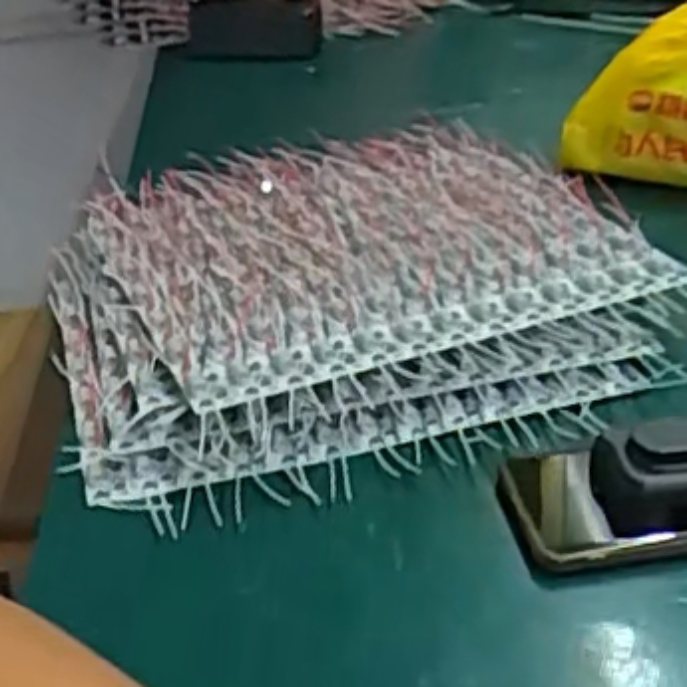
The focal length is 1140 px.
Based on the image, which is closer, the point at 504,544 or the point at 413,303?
the point at 504,544

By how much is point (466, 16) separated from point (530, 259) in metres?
0.595

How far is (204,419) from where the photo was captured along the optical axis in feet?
1.791

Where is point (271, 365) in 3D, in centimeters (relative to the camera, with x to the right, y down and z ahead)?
(-3.6, 1.1, 56.8)

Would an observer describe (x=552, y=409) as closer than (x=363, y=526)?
No

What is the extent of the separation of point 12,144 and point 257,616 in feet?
3.517

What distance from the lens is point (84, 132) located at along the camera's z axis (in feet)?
4.414

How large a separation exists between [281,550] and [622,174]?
1.426 feet

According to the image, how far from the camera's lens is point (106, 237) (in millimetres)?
712

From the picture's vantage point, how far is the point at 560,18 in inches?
44.21

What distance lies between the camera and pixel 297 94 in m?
1.126

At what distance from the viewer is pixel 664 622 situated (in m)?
0.447

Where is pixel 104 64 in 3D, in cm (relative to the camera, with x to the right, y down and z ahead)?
(-26.5, -30.9, 126.0)

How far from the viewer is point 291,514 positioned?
0.521 m

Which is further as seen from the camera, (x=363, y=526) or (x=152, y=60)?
(x=152, y=60)

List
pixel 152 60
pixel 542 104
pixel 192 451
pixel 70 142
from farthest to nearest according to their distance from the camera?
pixel 70 142 → pixel 152 60 → pixel 542 104 → pixel 192 451

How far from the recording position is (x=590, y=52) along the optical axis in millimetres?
1150

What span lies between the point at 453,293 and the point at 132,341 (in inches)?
6.82

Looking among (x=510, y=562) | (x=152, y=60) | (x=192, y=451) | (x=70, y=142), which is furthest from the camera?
(x=70, y=142)

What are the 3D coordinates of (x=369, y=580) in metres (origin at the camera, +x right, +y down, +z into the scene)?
(0.011, 0.097, 0.471)

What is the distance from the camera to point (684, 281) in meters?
0.613

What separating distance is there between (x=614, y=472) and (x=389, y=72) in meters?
0.811

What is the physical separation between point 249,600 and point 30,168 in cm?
105.6
